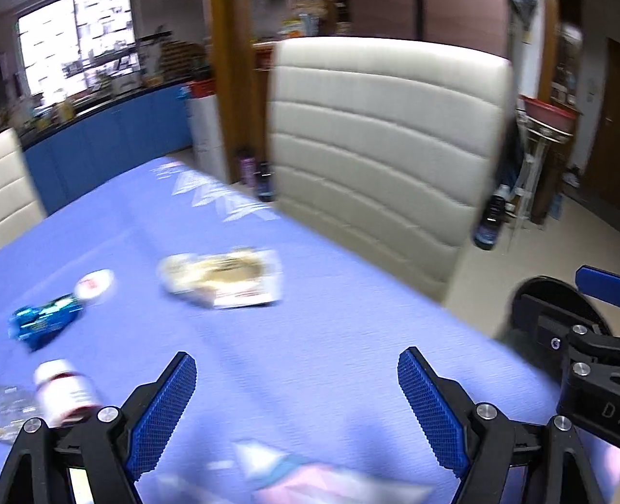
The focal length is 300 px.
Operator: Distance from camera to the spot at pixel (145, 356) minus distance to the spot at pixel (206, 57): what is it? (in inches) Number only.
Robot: -102
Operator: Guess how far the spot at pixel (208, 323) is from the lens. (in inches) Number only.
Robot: 8
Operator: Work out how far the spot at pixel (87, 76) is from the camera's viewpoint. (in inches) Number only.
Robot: 79
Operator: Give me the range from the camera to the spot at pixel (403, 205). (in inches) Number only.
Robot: 16
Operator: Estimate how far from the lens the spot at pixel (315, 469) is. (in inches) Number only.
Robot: 5
